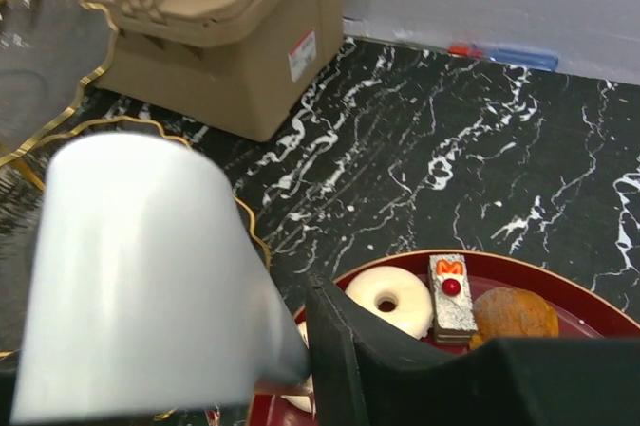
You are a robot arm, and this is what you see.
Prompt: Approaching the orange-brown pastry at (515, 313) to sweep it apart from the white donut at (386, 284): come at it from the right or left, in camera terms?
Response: left

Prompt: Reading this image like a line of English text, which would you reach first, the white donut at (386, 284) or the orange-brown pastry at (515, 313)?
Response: the white donut

